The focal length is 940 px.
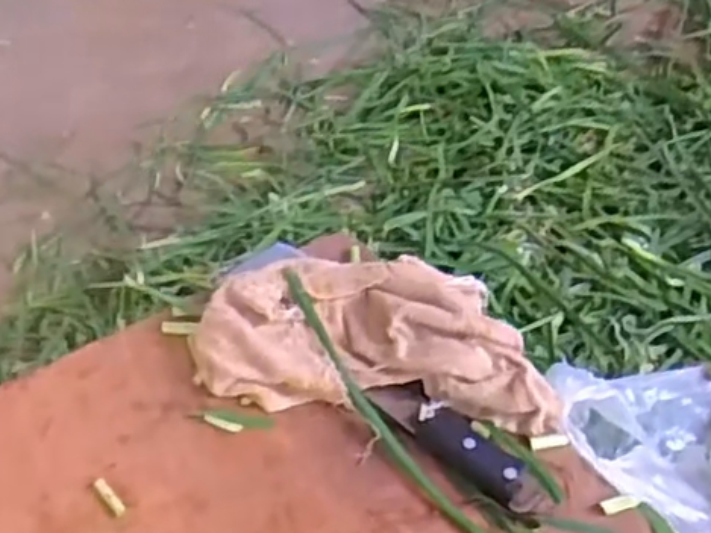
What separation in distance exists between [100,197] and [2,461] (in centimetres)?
86.7

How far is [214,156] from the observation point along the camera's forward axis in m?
1.487

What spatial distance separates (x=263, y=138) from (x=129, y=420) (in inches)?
37.64

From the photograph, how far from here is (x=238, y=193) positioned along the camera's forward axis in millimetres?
1397

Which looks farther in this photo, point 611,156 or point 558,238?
point 611,156

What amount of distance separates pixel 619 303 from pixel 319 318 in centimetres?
58.9

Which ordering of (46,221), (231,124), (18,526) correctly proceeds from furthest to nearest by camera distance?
(231,124) > (46,221) > (18,526)

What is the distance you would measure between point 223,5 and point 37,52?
367 mm

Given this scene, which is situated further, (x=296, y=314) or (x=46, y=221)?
(x=46, y=221)

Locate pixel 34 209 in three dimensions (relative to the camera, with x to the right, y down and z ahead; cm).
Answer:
(-48.0, -8.5, 139.9)

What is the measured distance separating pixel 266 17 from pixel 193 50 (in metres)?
0.178

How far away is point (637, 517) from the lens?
1.805 ft

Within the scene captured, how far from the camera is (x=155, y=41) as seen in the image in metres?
1.759

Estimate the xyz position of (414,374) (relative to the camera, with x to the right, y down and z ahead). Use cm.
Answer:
(3.8, 6.9, 60.1)

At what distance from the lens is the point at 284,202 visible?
1345mm

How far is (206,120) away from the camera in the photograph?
5.146ft

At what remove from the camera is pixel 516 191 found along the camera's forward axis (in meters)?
1.312

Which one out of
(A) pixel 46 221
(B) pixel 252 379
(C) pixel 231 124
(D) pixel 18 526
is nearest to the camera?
(D) pixel 18 526

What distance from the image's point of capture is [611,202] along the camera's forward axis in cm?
132.8

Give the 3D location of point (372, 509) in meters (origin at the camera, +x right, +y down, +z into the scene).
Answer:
(0.010, 0.144, 0.559)

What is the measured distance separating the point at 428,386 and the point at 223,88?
3.719ft

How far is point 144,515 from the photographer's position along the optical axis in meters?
0.557

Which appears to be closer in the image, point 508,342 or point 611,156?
point 508,342
